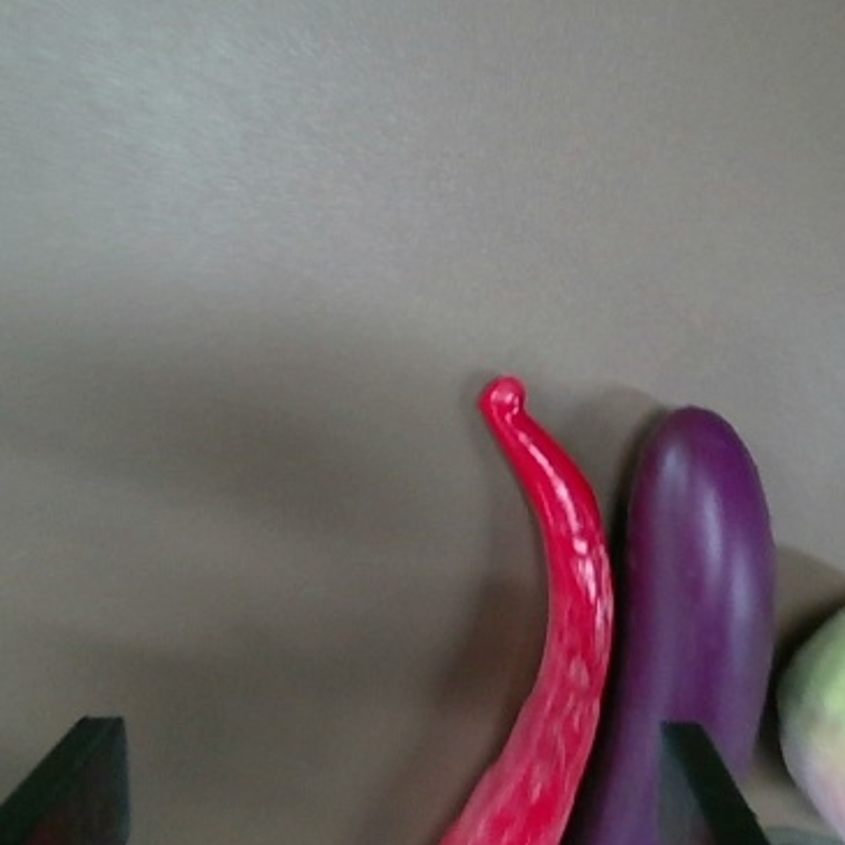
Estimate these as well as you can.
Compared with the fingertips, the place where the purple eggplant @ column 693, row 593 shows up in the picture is higher.
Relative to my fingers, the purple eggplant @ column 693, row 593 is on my right.
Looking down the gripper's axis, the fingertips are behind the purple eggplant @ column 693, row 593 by 0.069 meters.
